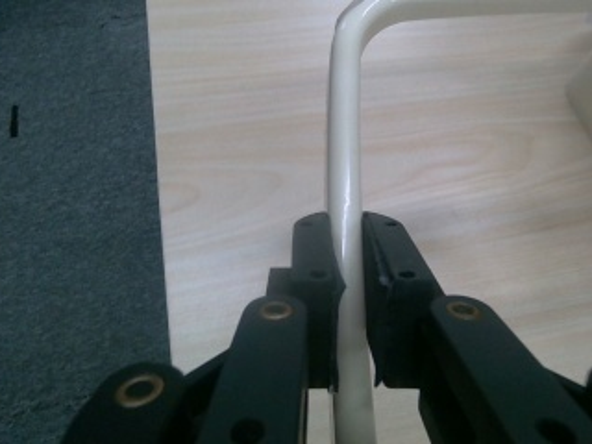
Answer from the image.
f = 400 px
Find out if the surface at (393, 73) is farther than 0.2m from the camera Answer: Yes.
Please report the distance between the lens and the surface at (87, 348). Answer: 81.0cm.
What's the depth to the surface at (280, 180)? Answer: 23.9cm.
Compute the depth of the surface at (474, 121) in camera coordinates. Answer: 26.2cm.
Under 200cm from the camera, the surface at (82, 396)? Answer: Yes.
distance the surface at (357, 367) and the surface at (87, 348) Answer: 87.1cm.
